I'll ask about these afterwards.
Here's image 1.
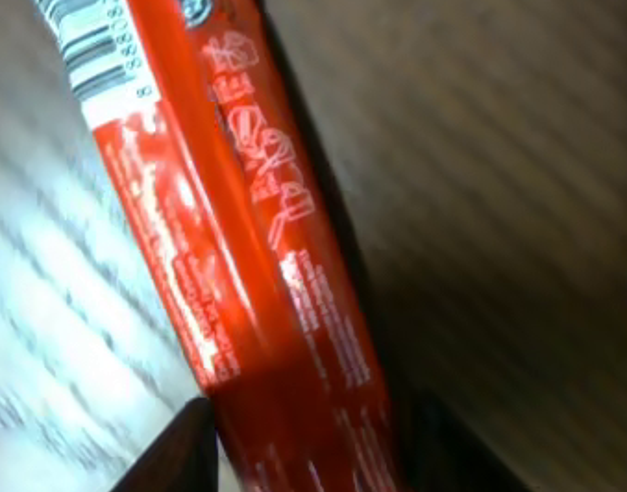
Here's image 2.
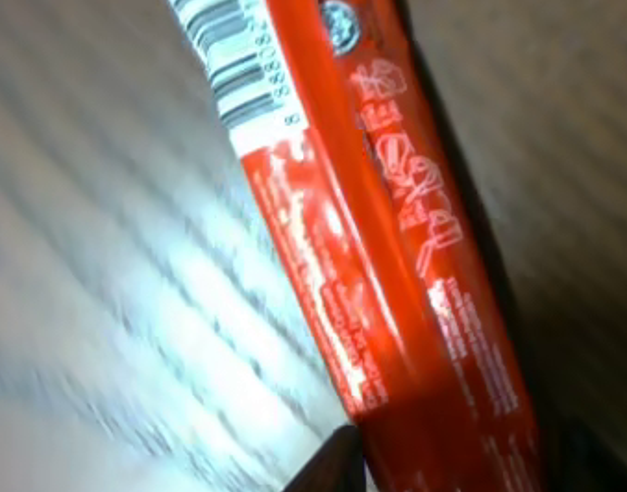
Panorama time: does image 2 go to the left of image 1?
yes
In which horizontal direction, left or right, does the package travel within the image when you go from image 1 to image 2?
right
